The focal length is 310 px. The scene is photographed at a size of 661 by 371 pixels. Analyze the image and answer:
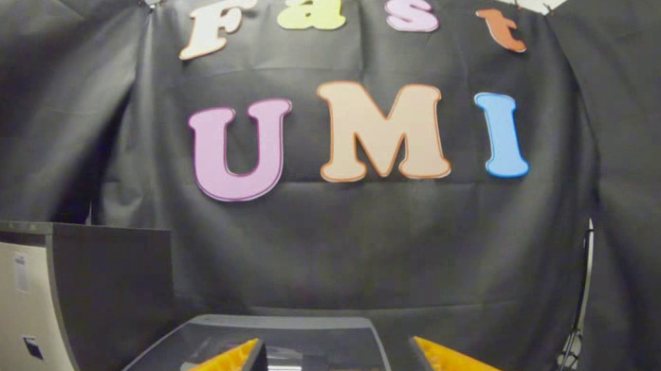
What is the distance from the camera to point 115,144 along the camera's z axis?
0.805m

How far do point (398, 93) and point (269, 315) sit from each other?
0.761m

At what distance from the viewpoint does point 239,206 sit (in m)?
0.783

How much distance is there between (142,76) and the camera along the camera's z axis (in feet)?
2.778

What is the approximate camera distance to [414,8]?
900 millimetres

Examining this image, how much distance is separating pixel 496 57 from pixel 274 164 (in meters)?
0.821

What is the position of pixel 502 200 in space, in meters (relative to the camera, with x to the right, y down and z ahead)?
(0.468, 0.036, 0.758)

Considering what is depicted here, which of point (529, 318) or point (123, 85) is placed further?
point (123, 85)

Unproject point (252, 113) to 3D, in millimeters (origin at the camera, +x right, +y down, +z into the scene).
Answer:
(-213, -231, 817)

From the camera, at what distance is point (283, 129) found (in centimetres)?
80.2

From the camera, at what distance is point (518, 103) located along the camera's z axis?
2.683 ft

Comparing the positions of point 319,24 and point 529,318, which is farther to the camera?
point 319,24

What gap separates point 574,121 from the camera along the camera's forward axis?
0.793 m

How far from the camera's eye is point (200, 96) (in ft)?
2.811

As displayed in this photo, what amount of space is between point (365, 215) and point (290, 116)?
356mm

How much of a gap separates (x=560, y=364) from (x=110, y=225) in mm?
1567
